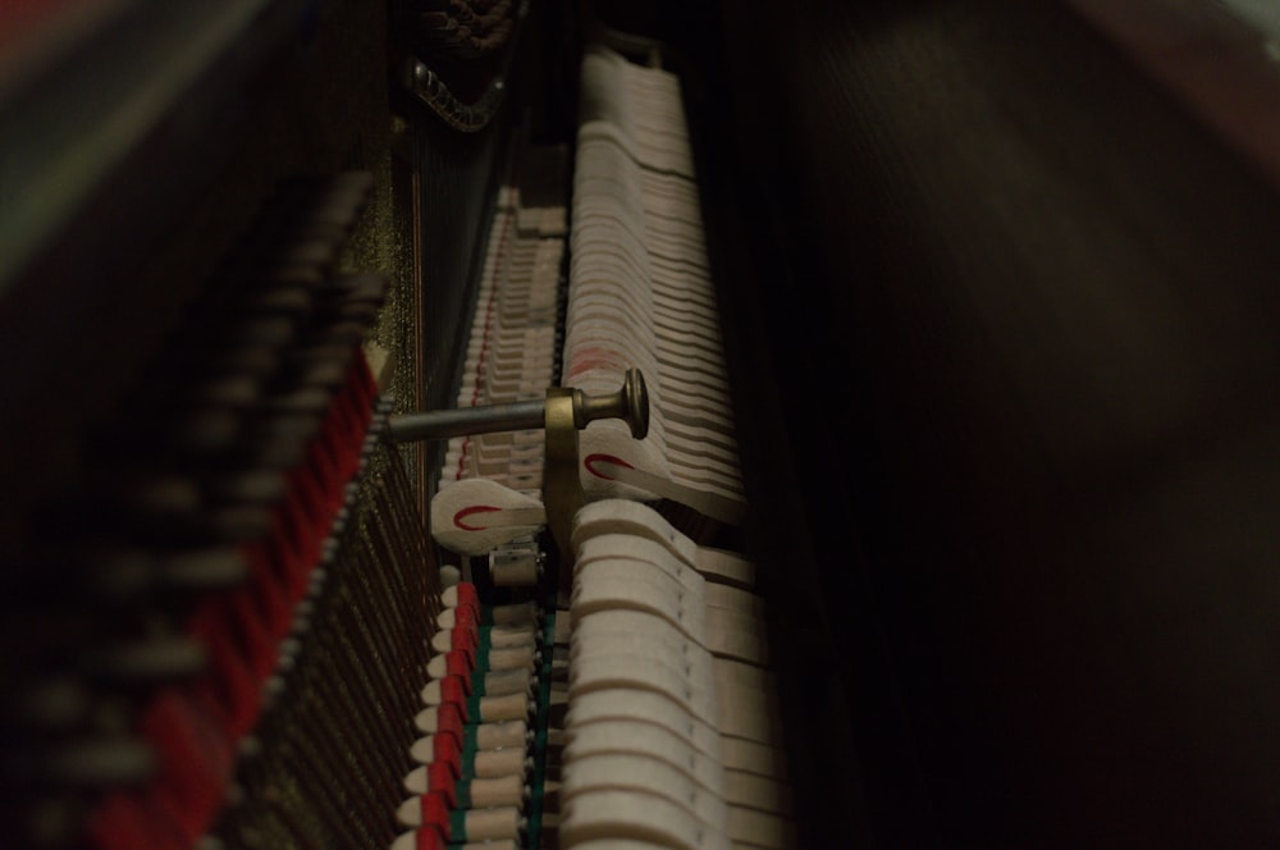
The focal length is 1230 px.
How far is the metal tuning lever shaft seen at 526,415 from me, looking through this camera?
=> 569 mm.
how big is the metal tuning lever shaft seen at 526,415 lengthwise
=> 120 mm.
